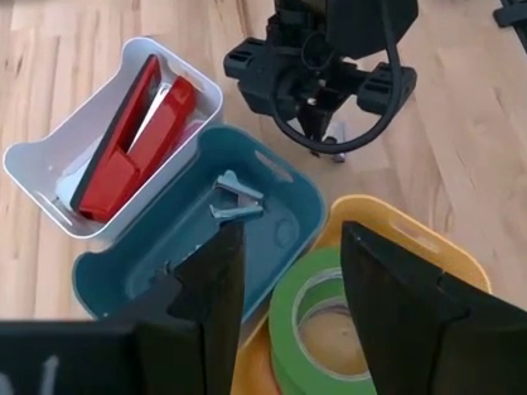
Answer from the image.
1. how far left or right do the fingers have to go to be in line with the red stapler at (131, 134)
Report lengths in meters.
My estimate is 0.136 m left.
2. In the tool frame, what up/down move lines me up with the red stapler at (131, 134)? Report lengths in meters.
Move the gripper 0.047 m down.
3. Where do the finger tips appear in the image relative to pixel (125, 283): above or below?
The finger tips appear above pixel (125, 283) in the image.
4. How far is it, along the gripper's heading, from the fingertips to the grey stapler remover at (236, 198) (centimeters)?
Something like 30.1 cm.
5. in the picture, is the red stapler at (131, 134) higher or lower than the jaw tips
In the picture, the red stapler at (131, 134) appears higher than the jaw tips.
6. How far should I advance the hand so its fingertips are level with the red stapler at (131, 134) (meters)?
0.295 m from the fingertips.
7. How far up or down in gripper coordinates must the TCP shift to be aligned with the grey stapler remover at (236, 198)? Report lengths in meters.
Go 0.119 m down.
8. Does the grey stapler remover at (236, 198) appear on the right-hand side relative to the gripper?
no
